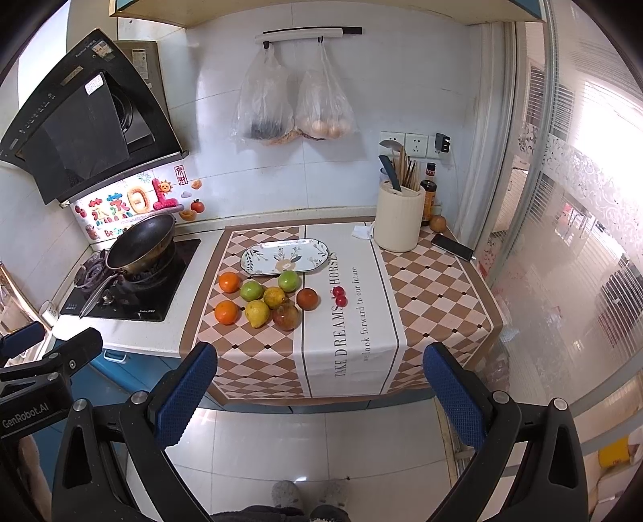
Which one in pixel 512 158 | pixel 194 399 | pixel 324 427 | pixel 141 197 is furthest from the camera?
pixel 324 427

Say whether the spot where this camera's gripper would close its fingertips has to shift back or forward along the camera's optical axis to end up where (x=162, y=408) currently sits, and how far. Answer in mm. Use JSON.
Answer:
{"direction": "back", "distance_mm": 67}

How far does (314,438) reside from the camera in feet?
3.377

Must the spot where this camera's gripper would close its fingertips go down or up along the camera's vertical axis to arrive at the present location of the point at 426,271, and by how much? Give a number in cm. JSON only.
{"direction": "up", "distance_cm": 4.1}

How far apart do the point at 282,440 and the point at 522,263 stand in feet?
4.196

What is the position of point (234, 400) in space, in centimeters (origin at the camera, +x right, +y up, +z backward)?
(-29.7, -44.5, -74.8)

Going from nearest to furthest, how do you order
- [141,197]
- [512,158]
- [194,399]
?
[194,399] < [512,158] < [141,197]

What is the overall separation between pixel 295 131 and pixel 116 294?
872 mm

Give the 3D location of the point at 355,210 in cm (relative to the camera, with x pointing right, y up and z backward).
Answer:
(14.0, 24.4, -93.7)

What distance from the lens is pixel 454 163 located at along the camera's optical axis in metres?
0.786

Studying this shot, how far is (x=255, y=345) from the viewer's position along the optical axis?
1.871 ft

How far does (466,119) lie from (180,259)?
118.5 centimetres

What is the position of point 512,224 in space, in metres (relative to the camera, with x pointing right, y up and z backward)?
(0.639, 0.161, -0.630)

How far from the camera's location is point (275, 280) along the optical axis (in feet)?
2.393

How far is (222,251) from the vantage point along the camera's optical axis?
84.9 cm

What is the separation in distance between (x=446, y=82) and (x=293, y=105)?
52.3cm

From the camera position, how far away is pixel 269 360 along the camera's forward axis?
1.852ft

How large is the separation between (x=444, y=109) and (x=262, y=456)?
1.670 meters

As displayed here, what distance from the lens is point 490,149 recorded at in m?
0.610

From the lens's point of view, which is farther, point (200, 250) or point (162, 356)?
point (200, 250)

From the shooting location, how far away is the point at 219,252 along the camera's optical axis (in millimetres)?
846

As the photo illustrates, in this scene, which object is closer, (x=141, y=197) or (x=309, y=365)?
(x=309, y=365)

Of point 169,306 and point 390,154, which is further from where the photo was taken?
point 390,154

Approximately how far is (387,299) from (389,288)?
0.142ft

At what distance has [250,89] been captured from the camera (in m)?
0.527

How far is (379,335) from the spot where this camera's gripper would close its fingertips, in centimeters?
48.1

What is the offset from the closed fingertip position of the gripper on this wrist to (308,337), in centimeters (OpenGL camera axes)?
(-2.7, -11.9, -45.3)
